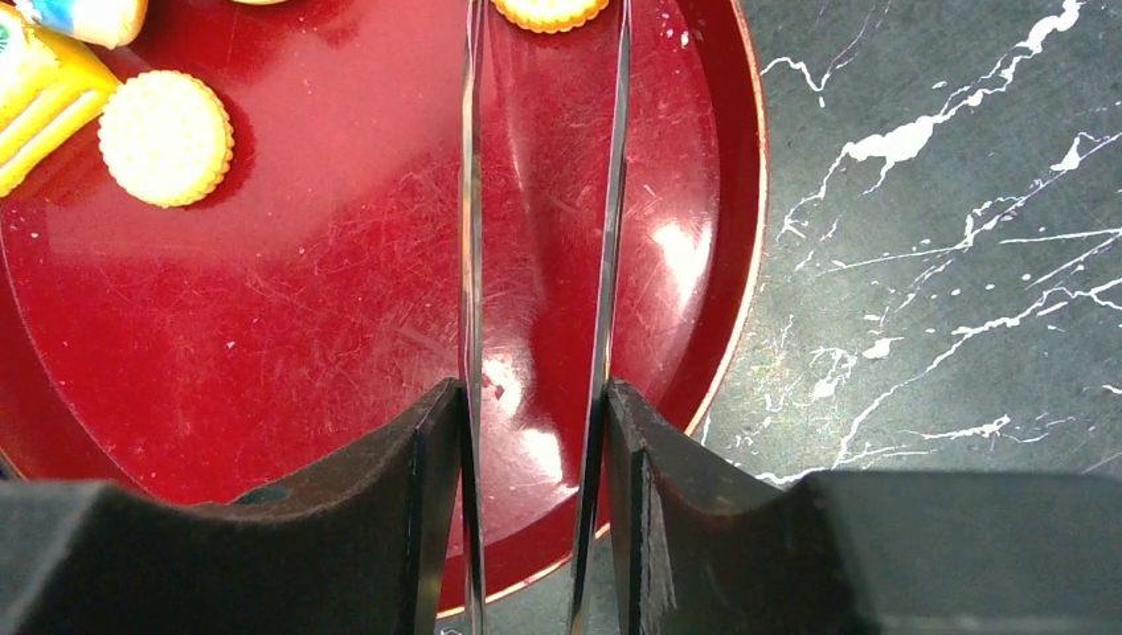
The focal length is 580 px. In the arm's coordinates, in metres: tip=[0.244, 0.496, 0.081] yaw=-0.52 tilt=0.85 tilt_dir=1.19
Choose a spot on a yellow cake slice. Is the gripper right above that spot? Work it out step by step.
Yellow cake slice: pixel (60, 85)
Going straight down, the gripper lands at: (560, 368)
Gap right in the image: about -0.171 m
Gap up in the image: about 0.098 m
Image right, in the arm's axes = (cos(yaw), sin(yaw)) = (cos(-0.52), sin(-0.52)) = (0.868, -0.497)
Image up, in the arm's axes = (-sin(yaw), cos(yaw)) = (0.497, 0.868)
Move = gap right * image right + gap up * image up = -0.171 * (0.868, -0.497) + 0.098 * (0.497, 0.868) = (-0.100, 0.170) m
New position = tip + move = (0.244, 0.496) + (-0.100, 0.170) = (0.144, 0.666) m
Distance to move = sqrt((-0.100)^2 + 0.170^2) = 0.197 m
Lined up (within 0.02 m)? 0.197 >= 0.02, so no
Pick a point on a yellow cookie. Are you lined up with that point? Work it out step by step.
Yellow cookie: pixel (166, 132)
Going straight down, the gripper lands at: (560, 368)
Gap right in the image: about -0.139 m
Gap up in the image: about 0.083 m
Image right, in the arm's axes = (cos(yaw), sin(yaw)) = (cos(-0.52), sin(-0.52)) = (0.868, -0.497)
Image up, in the arm's axes = (-sin(yaw), cos(yaw)) = (0.497, 0.868)
Move = gap right * image right + gap up * image up = -0.139 * (0.868, -0.497) + 0.083 * (0.497, 0.868) = (-0.079, 0.141) m
New position = tip + move = (0.244, 0.496) + (-0.079, 0.141) = (0.165, 0.637) m
Distance to move = sqrt((-0.079)^2 + 0.141^2) = 0.162 m
Lined up (within 0.02 m)? 0.162 >= 0.02, so no
